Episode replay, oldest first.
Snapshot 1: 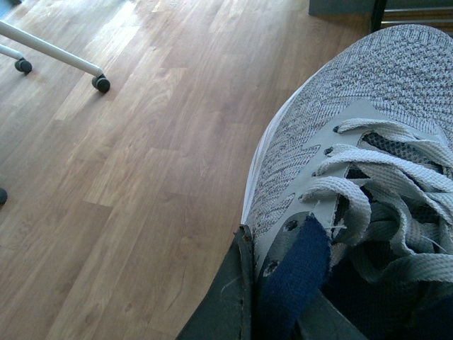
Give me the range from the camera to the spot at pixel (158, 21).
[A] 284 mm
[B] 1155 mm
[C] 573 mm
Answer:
B
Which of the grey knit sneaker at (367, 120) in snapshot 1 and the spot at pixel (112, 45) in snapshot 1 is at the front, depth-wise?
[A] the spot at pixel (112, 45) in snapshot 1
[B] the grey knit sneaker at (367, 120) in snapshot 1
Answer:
B
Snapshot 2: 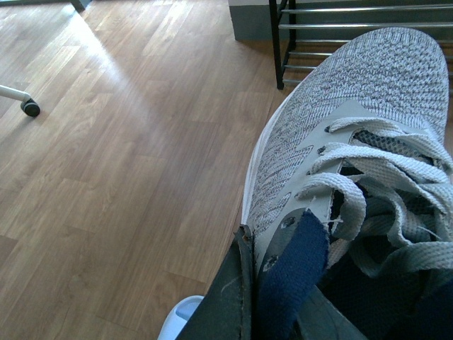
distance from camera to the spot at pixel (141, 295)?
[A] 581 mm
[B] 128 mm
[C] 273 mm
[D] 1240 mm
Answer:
A
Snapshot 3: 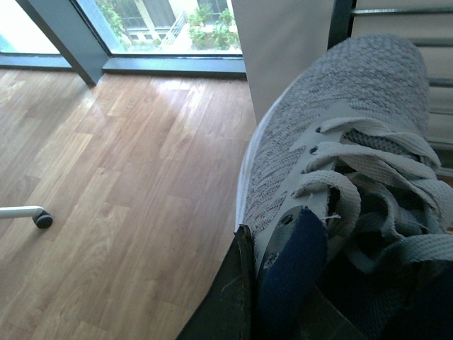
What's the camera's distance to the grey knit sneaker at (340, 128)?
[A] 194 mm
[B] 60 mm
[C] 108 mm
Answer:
C
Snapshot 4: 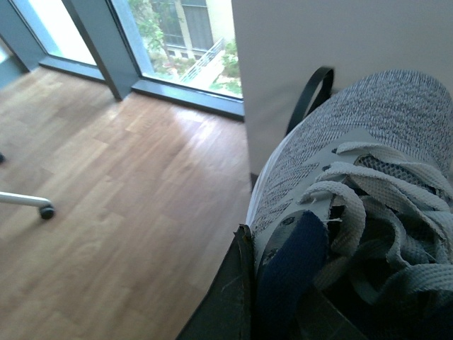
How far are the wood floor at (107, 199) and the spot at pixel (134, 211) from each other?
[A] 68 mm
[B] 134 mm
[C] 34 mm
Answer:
B
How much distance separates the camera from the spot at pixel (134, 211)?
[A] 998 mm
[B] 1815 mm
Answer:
A
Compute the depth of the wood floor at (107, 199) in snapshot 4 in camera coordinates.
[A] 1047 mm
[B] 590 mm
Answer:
A
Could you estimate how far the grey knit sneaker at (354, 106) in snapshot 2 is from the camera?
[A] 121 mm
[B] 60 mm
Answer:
A
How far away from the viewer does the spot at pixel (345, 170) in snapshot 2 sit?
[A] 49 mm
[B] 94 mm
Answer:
B
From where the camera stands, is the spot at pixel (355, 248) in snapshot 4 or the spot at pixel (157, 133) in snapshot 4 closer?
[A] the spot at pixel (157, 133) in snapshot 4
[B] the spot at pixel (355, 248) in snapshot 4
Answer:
B
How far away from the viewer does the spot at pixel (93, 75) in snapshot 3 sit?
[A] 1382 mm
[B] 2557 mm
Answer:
A
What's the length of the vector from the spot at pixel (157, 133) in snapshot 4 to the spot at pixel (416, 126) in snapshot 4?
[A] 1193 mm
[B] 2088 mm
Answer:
A
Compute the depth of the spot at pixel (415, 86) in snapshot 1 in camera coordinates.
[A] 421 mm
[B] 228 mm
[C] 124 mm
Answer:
C
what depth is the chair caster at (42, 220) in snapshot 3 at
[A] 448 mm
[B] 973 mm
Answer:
B
